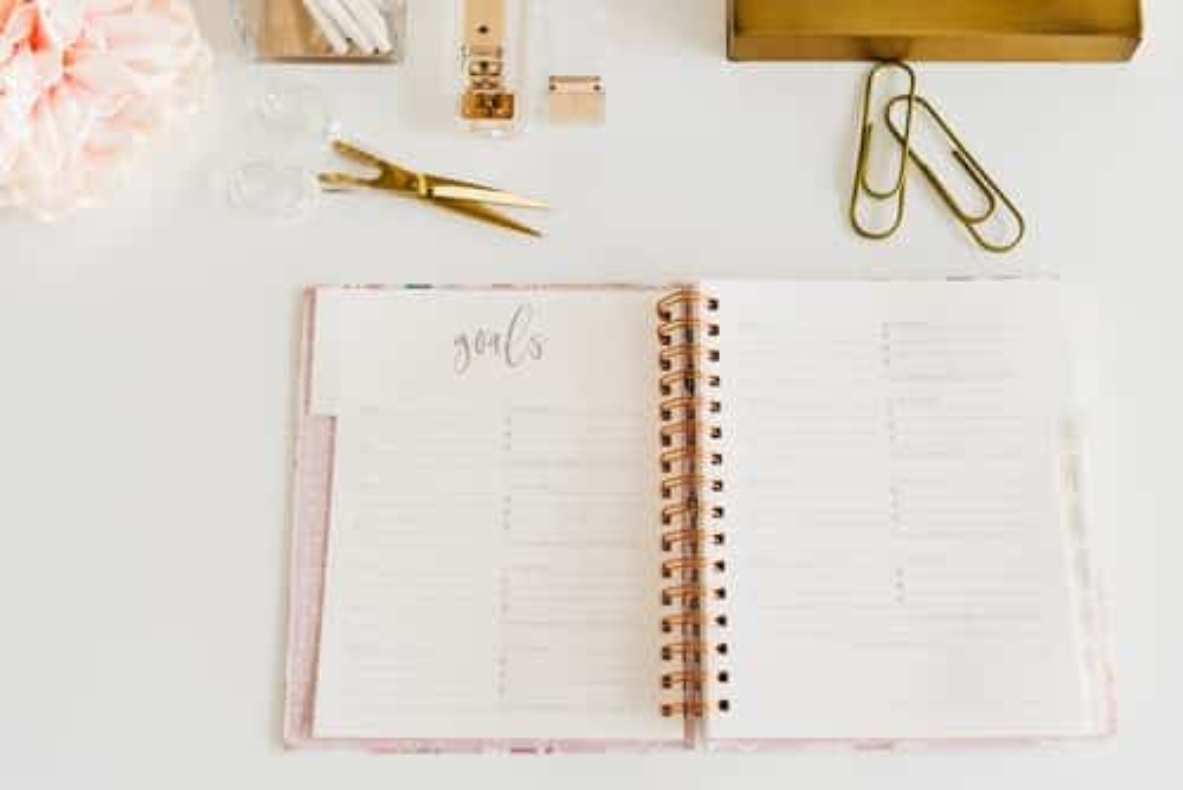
the large gold paperclip seen at (867, 157) tip-to-tip length - 8.6 cm
the spiral binding seen at (692, 507) overall length - 19.9 cm
max dimension of the pink journal cover seen at (313, 585) - 38.5 cm
true length of the open journal seen at (692, 516) - 36.2 cm
breadth of the lined page seen at (895, 514) - 15.3 cm
measured distance the lined page seen at (895, 514) to the spiral binding seen at (692, 507) - 9.5 cm
the large gold paperclip seen at (867, 157) range from camera - 88.4 cm
